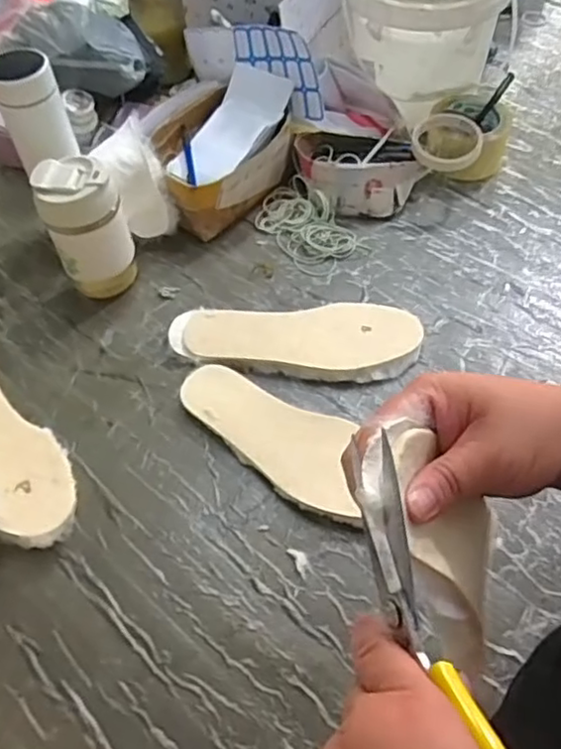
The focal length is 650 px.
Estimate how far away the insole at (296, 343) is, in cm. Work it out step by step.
Edge pixels: (168, 342), (423, 342)
Real size ≈ 28.1 cm
Apparent size = 423 - 168 = 255 px
Distance from the camera = focal length * real size / apparent size = 650 * 28.1 / 255 = 71.6 cm
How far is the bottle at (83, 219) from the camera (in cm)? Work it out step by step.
Edge pixels: (62, 159), (109, 299)
Real size ≈ 16.8 cm
Apparent size = sqrt((109 - 62)^2 + (299 - 159)^2) = 148 px
Distance from the camera = focal length * real size / apparent size = 650 * 16.8 / 148 = 73.8 cm
